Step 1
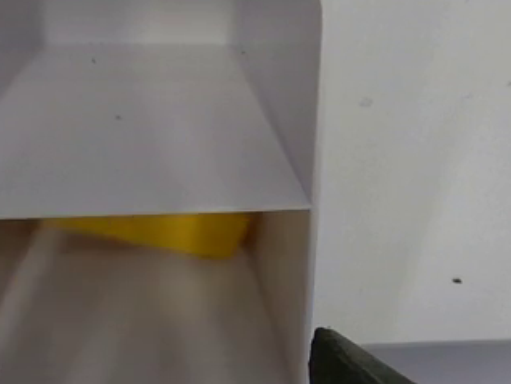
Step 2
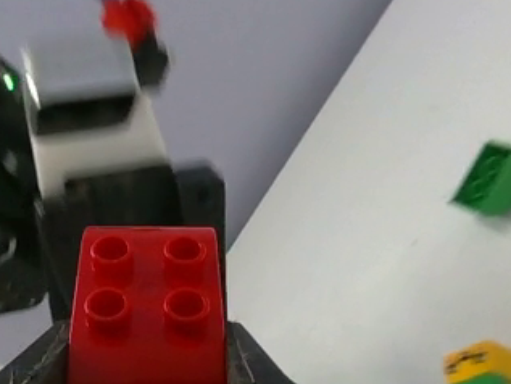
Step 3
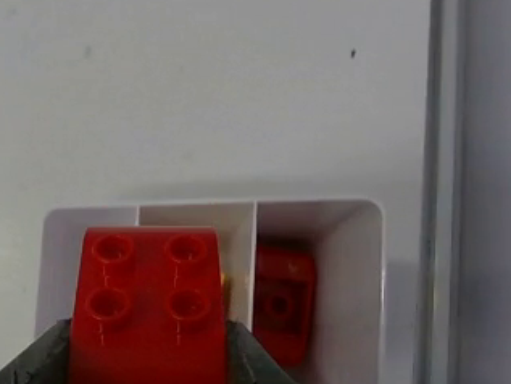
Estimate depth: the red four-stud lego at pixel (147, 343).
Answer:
4.9 inches.
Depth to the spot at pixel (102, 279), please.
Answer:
5.3 inches.
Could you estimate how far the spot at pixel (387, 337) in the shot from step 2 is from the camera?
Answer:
18.8 inches.
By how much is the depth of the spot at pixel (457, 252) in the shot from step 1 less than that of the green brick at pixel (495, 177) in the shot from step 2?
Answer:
4.7 inches.
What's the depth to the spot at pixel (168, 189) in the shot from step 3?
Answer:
15.2 inches.
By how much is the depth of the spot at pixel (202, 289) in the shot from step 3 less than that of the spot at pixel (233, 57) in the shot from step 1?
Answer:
2.9 inches.
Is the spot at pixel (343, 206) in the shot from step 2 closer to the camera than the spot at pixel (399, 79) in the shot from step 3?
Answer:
No.
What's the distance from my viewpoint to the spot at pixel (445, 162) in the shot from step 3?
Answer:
16.7 inches.
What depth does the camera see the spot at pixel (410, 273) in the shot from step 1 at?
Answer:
12.5 inches.
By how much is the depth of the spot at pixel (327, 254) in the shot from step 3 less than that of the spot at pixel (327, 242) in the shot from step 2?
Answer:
12.1 inches.
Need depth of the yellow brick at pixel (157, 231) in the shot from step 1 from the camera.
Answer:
8.0 inches.
